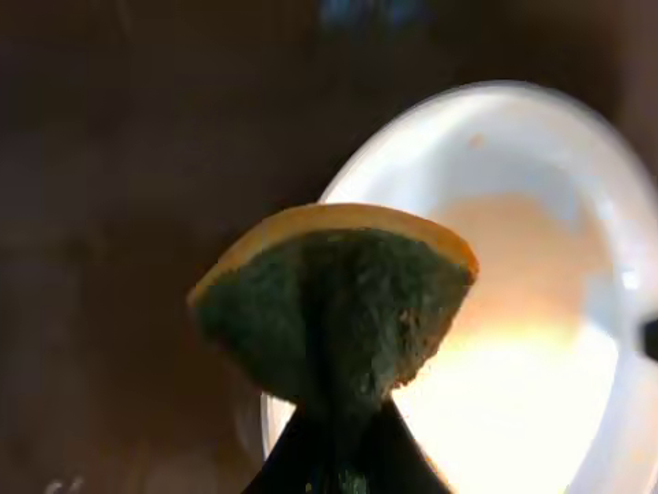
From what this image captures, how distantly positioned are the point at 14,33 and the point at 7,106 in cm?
1.8

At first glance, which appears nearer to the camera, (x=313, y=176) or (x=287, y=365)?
(x=287, y=365)

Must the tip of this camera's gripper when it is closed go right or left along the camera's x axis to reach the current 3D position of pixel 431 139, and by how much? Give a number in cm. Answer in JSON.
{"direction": "right", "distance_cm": 3.2}

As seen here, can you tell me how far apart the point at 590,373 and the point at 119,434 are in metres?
0.187

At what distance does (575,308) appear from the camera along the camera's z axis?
18.8 cm

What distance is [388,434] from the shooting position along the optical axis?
0.217ft

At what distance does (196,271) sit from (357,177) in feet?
0.187

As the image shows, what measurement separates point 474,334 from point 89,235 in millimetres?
133

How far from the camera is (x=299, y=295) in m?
0.079

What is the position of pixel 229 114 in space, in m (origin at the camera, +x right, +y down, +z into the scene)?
(-0.029, -0.039, 0.133)

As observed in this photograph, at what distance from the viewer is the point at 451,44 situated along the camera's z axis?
6.48 inches

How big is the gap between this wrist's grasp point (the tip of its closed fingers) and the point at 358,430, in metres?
0.027

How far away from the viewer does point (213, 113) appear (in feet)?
0.432

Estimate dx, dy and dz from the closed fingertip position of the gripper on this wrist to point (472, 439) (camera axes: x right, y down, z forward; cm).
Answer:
(5.1, 4.0, 7.2)

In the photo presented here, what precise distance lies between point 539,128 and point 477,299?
2.85 inches

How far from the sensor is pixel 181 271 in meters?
0.128

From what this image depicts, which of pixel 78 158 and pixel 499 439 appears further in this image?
pixel 499 439

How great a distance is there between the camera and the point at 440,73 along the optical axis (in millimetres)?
162

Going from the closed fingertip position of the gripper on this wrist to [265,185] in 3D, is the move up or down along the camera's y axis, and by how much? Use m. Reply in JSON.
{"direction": "up", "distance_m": 0.053}

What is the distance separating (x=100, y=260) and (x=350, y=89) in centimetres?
9.2

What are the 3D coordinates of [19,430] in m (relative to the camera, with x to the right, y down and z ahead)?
(-0.077, 0.045, 0.113)

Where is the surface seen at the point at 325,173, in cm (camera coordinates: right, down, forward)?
(-0.1, -2.4, 14.5)

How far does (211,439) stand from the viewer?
13.1cm

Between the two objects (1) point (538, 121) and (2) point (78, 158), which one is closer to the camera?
(2) point (78, 158)

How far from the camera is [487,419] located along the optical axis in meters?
0.170

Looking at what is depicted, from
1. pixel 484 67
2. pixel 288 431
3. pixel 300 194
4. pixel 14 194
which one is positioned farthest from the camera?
pixel 484 67

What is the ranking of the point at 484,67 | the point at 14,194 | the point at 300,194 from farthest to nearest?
1. the point at 484,67
2. the point at 300,194
3. the point at 14,194
